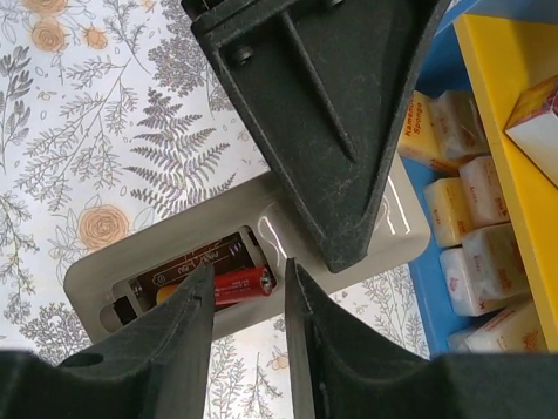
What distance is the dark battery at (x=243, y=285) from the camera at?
The depth is 154 millimeters.
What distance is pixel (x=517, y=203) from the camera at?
The depth is 378 millimeters.
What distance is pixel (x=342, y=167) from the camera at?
The depth is 141 millimeters.
